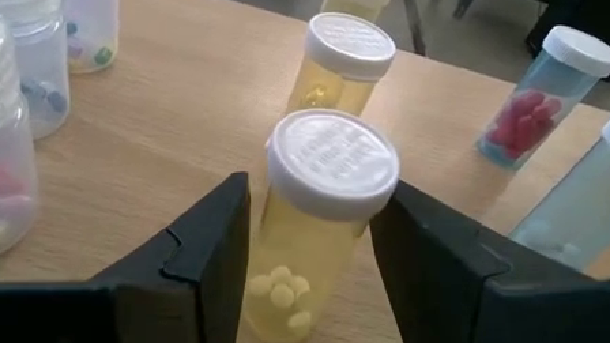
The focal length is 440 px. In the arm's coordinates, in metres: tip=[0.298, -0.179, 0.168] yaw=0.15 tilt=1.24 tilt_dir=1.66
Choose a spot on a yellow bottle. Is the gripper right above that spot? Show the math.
Yellow bottle: at (316, 225)
Spot straight below the gripper: (316, 188)
Gap right in the image ≈ -0.007 m
Gap up in the image ≈ -0.024 m
Image right, in the arm's axes = (cos(yaw), sin(yaw)) = (cos(0.15), sin(0.15)) = (0.989, 0.149)
Image up, in the arm's axes = (-sin(yaw), cos(yaw)) = (-0.149, 0.989)
Move = gap right × image right + gap up × image up = -0.007 × (0.989, 0.149) + (-0.024) × (-0.149, 0.989) = (-0.003, -0.025) m
Target = tip + move = (0.298, -0.179) + (-0.003, -0.025) = (0.295, -0.204) m
Length of the move = √((-0.003)² + (-0.025)²) = 0.025 m
Lined up (within 0.02 m)? 0.025 ≥ 0.02, so no
